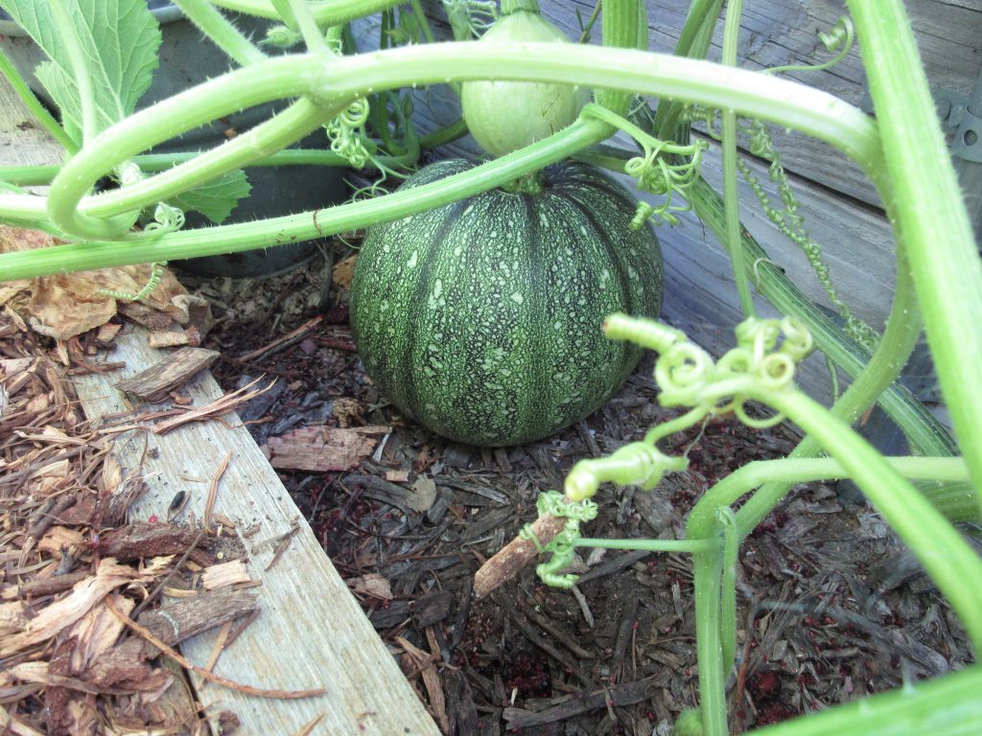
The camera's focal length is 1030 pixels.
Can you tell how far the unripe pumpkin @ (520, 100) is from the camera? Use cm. 59.3 cm
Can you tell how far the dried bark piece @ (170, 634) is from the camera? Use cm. 44.0 cm
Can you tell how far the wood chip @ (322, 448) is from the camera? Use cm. 66.5 cm
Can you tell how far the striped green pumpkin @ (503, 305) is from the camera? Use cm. 58.7 cm
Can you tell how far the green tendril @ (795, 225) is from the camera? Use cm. 55.1 cm
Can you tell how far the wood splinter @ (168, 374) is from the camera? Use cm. 55.2 cm
